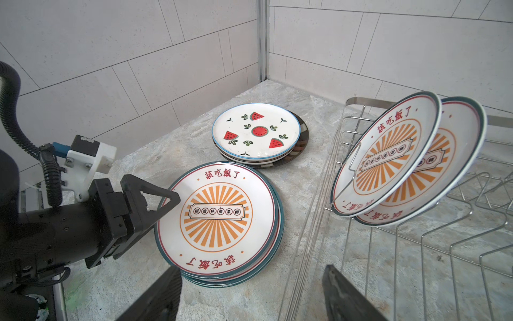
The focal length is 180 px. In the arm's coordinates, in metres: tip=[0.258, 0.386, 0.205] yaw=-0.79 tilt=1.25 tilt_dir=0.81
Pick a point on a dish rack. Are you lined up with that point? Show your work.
Dish rack: at (430, 268)
Going straight down, the gripper lands: below the picture
Offset right in the picture: about 0.244 m
Offset up in the picture: about 0.056 m
Picture right, in the arm's axes = (cos(yaw), sin(yaw)) = (cos(-0.79), sin(-0.79)) = (0.704, -0.710)
Picture up, in the arm's axes = (-sin(yaw), cos(yaw)) = (0.710, 0.704)
Move = offset right * picture right + offset up * picture up = 0.244 * (0.704, -0.710) + 0.056 * (0.710, 0.704) = (0.212, -0.134) m
Target = tip + move = (0.258, 0.386) + (0.212, -0.134) = (0.470, 0.252) m
Length of the move = sqrt(0.212^2 + (-0.134)^2) = 0.251 m
Lined up (within 0.02 m)? 0.251 >= 0.02, so no
